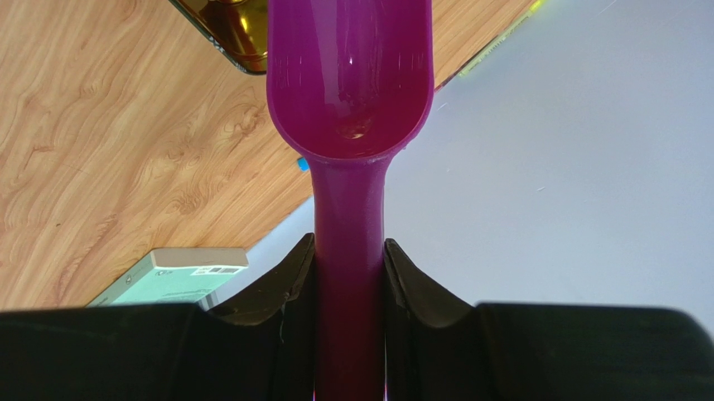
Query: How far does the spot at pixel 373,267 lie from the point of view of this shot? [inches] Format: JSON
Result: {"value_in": 4.2}
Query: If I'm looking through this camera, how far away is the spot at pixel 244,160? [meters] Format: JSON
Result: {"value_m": 0.313}
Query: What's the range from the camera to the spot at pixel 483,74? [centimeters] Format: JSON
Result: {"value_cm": 34.8}
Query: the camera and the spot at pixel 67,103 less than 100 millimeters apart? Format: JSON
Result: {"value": false}
